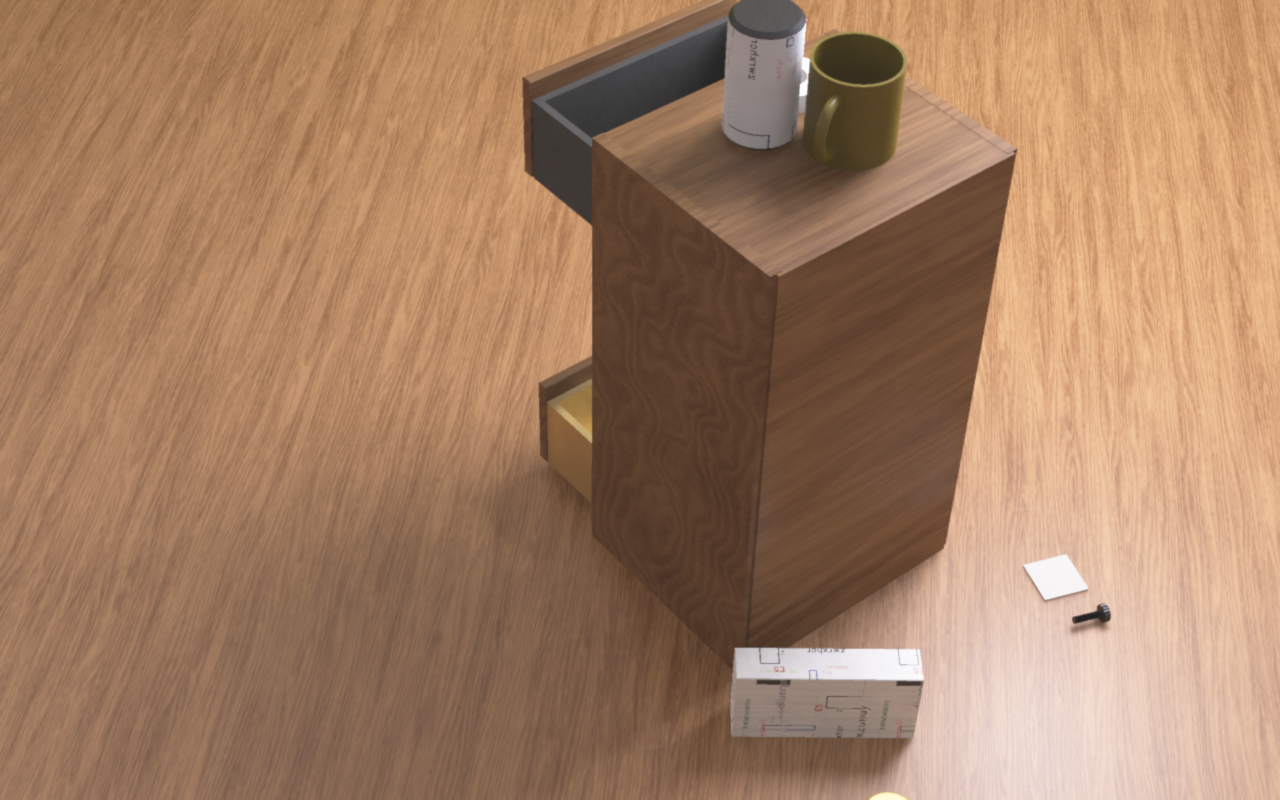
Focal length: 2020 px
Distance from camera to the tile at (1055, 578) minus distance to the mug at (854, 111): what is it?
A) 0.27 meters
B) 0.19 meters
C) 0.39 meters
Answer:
C) 0.39 meters
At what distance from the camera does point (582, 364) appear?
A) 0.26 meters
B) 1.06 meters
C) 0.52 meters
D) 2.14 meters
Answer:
D) 2.14 meters
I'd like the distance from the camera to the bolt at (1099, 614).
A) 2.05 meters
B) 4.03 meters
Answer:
A) 2.05 meters
